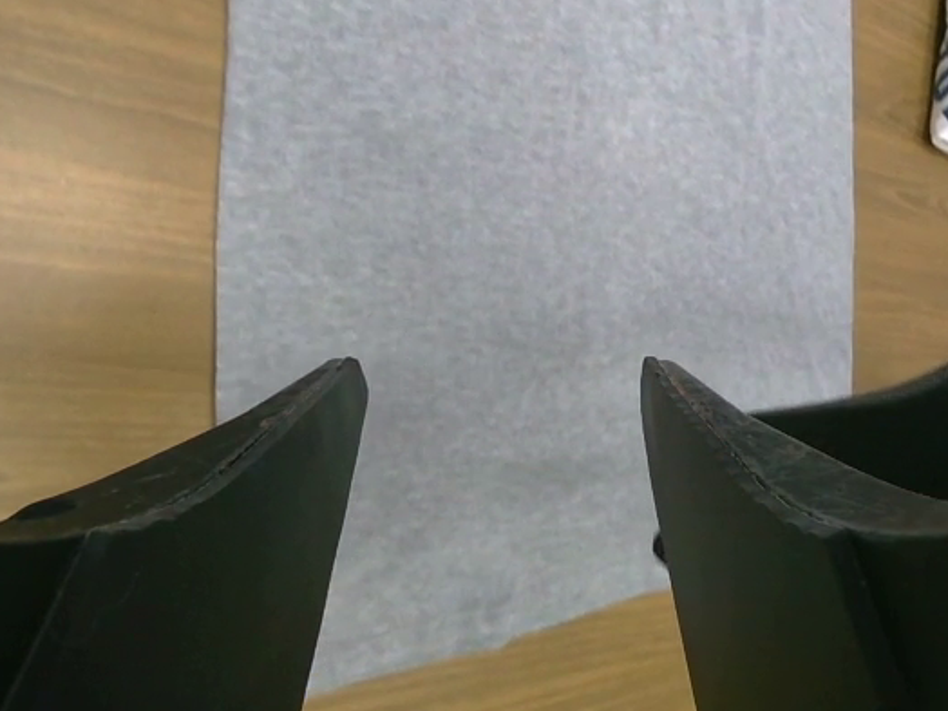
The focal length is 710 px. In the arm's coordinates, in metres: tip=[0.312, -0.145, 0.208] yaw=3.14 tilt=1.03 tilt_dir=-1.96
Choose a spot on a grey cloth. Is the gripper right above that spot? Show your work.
Grey cloth: at (538, 122)
Where the gripper would land: (289, 343)
Error right in the picture ≈ 0.128 m
Error up in the picture ≈ 0.114 m
Picture right, in the arm's axes = (cos(yaw), sin(yaw)) = (cos(3.14), sin(3.14)) = (-1.000, 0.002)
Picture up, in the arm's axes = (-sin(yaw), cos(yaw)) = (-0.002, -1.000)
Move = error right * picture right + error up * picture up = 0.128 * (-1.000, 0.002) + 0.114 * (-0.002, -1.000) = (-0.128, -0.114) m
New position = tip + move = (0.312, -0.145) + (-0.128, -0.114) = (0.184, -0.259) m
Length of the move = sqrt((-0.128)^2 + (-0.114)^2) = 0.171 m
Lined up (within 0.02 m)? 0.171 >= 0.02, so no
